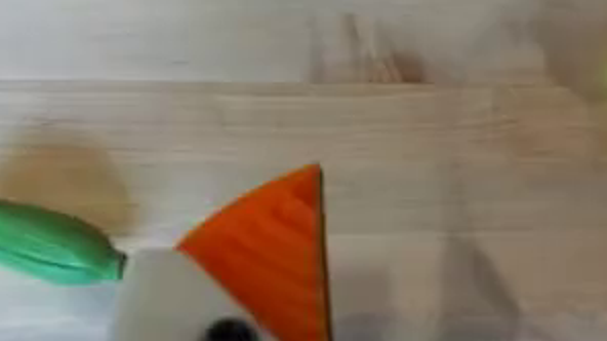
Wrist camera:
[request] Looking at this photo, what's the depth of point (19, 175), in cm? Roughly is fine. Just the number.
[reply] 43
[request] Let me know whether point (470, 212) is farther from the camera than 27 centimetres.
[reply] yes
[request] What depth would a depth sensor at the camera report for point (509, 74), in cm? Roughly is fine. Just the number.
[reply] 47
